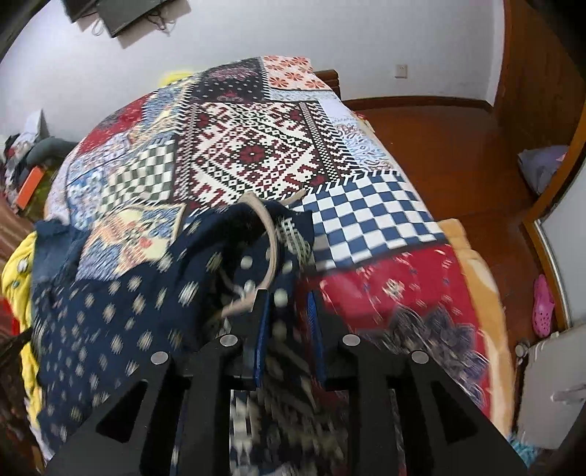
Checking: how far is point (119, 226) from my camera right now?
0.213 m
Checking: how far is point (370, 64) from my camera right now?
0.904 m
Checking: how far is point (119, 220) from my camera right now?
0.220 m
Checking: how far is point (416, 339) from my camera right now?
0.119 m
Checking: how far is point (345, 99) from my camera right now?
1.111 m
